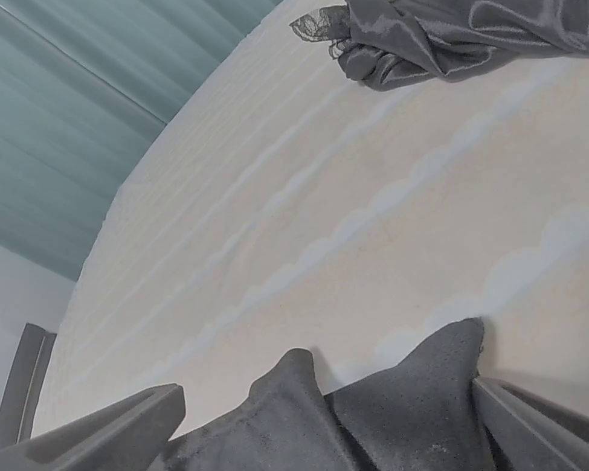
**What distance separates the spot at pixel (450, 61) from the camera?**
16.7 centimetres

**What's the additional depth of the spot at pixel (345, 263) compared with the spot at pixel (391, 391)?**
6.4 centimetres

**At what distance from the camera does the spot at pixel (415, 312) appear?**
12.7 centimetres

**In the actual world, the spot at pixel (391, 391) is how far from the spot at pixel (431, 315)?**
3.6 centimetres

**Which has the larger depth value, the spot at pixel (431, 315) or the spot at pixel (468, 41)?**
the spot at pixel (468, 41)

